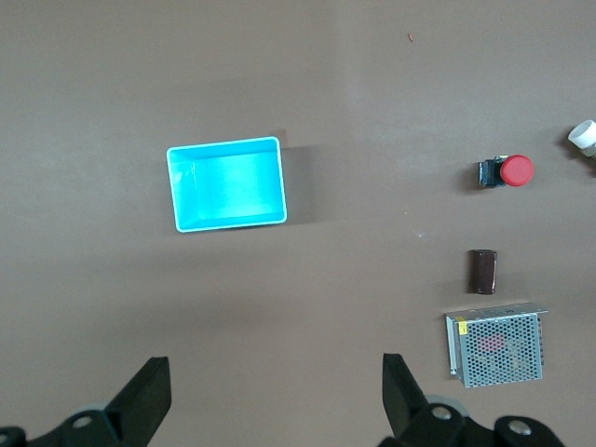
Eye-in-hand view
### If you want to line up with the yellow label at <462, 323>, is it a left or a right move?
Right.

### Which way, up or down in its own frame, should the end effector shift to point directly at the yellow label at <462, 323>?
Down.

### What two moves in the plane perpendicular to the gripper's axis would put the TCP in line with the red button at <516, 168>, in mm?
Right: 274 mm; up: 110 mm.

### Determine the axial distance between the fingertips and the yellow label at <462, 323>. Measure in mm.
329 mm.

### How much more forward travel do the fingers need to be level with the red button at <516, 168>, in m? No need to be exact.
0.29 m.

